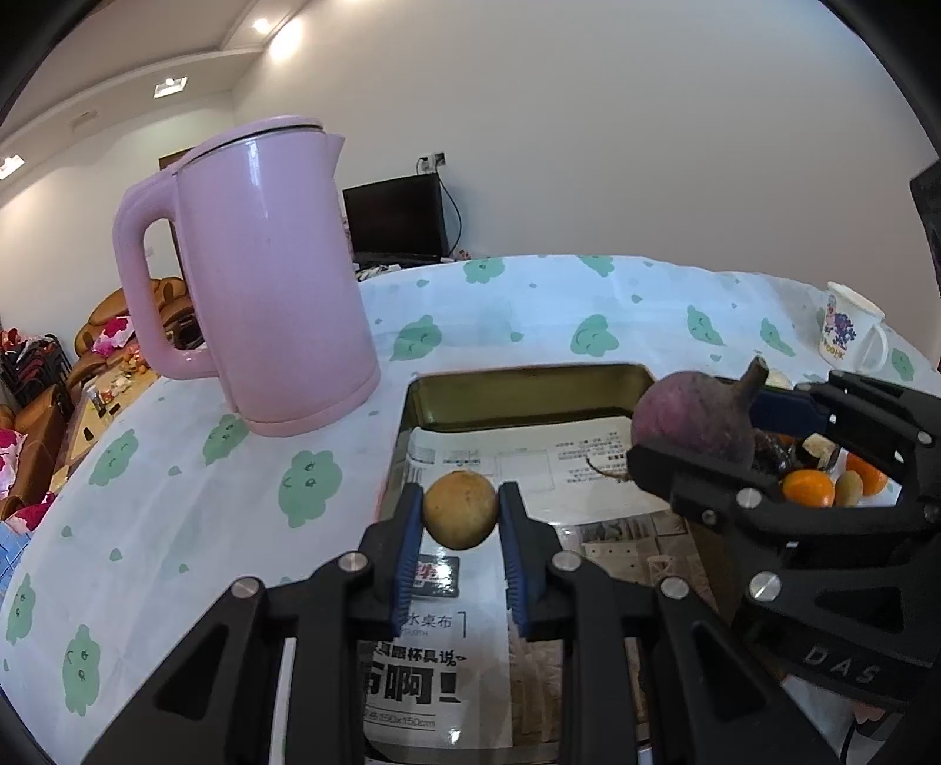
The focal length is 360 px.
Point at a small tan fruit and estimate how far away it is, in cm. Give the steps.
Pixel: (459, 514)
Opposite edges: (423, 510), (497, 510)
Size in the image = 497 - 423 = 74 px
Physical size ~ 2.3 cm
Distance from the camera = focal length * physical size / size in the image = 360 * 2.3 / 74 = 11.2 cm
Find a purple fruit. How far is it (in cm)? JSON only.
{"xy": [694, 410], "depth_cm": 9.8}
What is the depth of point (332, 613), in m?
0.060
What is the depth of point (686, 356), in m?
0.299
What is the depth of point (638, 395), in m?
0.210
